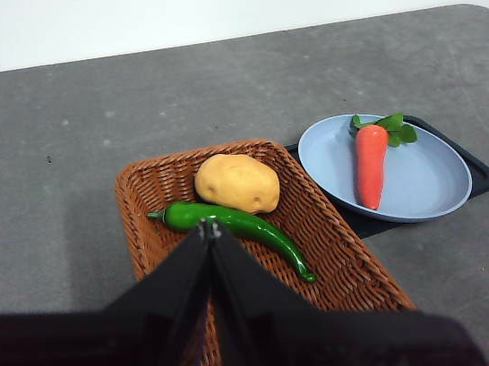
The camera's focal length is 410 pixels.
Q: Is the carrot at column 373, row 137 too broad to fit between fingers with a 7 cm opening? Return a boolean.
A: False
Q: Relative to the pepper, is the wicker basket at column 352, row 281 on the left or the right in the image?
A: Right
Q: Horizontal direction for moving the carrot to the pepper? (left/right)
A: Left
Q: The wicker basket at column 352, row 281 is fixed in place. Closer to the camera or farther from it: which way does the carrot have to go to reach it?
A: Closer
